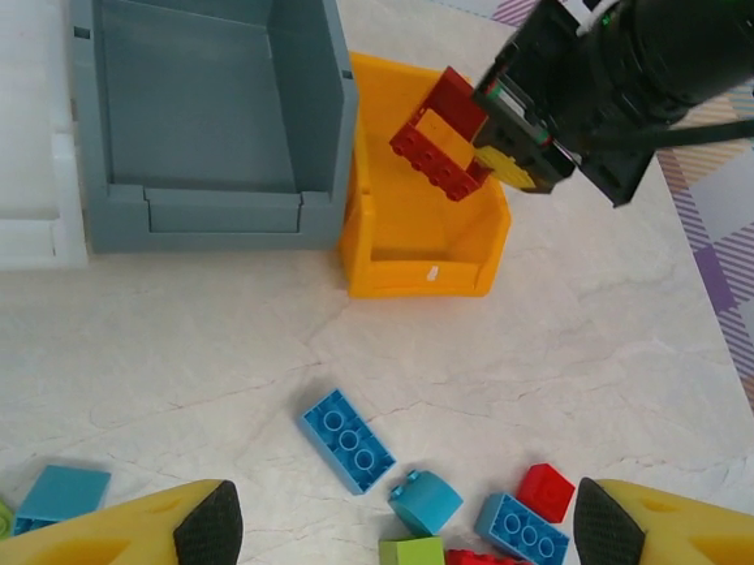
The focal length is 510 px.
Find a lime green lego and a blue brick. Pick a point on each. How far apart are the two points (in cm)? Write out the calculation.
Lime green lego: at (413, 559), depth ≈ 31.1 cm
Blue brick: at (343, 439), depth ≈ 34.0 cm
Difference in the image plane ≈ 8.1 cm
Depth difference = 34.0 − 31.1 = 2.9 cm
Distance = √(difference in the image plane² + depth difference²) = √(8.1² + 2.9²) = 8.6 cm
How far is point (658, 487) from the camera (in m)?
0.455
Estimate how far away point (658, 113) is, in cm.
22.1
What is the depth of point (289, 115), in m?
0.408
